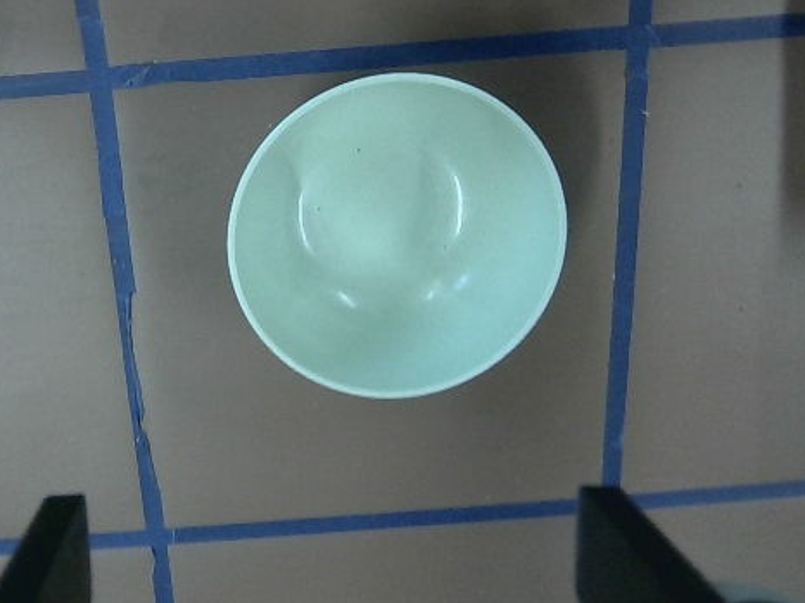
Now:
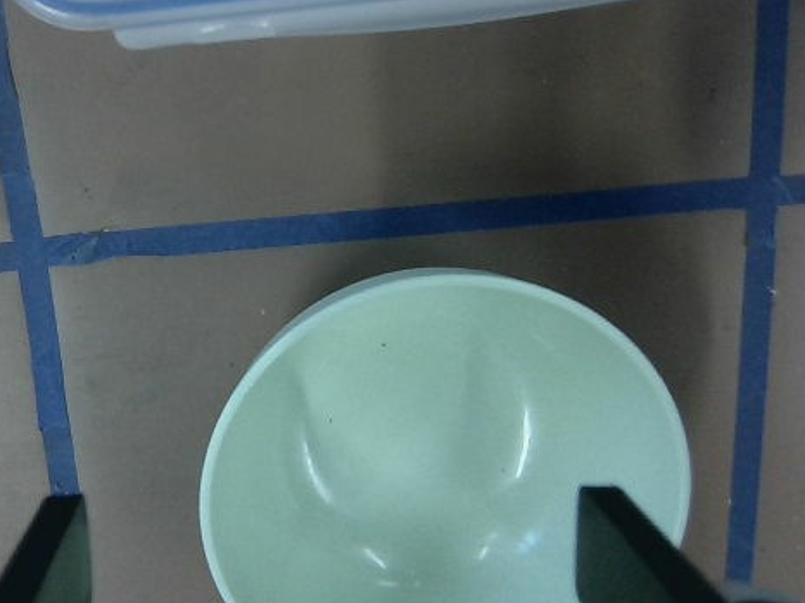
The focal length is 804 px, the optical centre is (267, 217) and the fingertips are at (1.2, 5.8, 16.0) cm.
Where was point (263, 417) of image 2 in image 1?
[270, 187]
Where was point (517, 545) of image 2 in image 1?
[452, 291]
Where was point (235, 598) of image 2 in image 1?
[252, 312]
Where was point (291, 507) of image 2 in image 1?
[290, 261]
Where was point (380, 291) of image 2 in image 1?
[352, 84]
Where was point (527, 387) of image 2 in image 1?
[460, 179]
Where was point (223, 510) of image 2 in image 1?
[243, 251]
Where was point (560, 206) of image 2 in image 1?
[489, 46]
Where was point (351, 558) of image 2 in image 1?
[331, 301]
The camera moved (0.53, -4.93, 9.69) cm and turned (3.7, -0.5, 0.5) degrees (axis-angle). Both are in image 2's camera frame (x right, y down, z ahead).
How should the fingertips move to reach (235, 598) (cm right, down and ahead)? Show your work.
Same point in image 1: (252, 312)
Lens distortion: small
Corrected for the turn = (252, 312) rotated by (-3.7, 0.5, -0.5) degrees = (260, 365)
Parallax in y = 365 − 598 = -233 px
Pixels from centre = 365 − 217 = 148 px
Depth = (focal length × move down − pixels from centre × move ahead) / parallax = (804 × (-4.93) − 148 × 9.69) / (-233) = (-3963.72 − 1434.12) / (-233) = -5397.84 / (-233) = 23.2 cm
Right of the camera = (x − centre x) × depth / focal length = (235 − 267) × 23.2 / 804 = -0.9 cm
Down from the camera = (y − centre y) × depth / focal length = (598 − 217) × 23.2 / 804 = 11.0 cm
From the fingertips = (right, down, depth) − fingertips = (-0.9, 11.0, 23.2) − (1.2, 5.8, 16.0) = (-2.1, 5.2, 7.2) cm
Between the fingers? no
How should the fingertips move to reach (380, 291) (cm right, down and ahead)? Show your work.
Same point in image 1: (352, 84)
Lens distortion: small
Corrected for the turn = (352, 84) rotated by (-3.7, 0.5, -0.5) degrees = (357, 136)
Parallax in y = 136 − 291 = -155 px
Pixels from centre = 136 − 217 = -81 px
Depth = (focal length × move down − pixels from centre × move ahead) / parallax = (804 × (-4.93) − (-81) × 9.69) / (-155) = (-3963.72 − (-784.89)) / (-155) = -3178.83 / (-155) = 20.5 cm
Right of the camera = (x − centre x) × depth / focal length = (380 − 267) × 20.5 / 804 = 2.9 cm
Down from the camera = (y − centre y) × depth / focal length = (291 − 217) × 20.5 / 804 = 1.9 cm
From the fingertips = (right, down, depth) − fingertips = (2.9, 1.9, 20.5) − (1.2, 5.8, 16.0) = (1.7, -3.9, 4.5) cm
Between the fingers? no
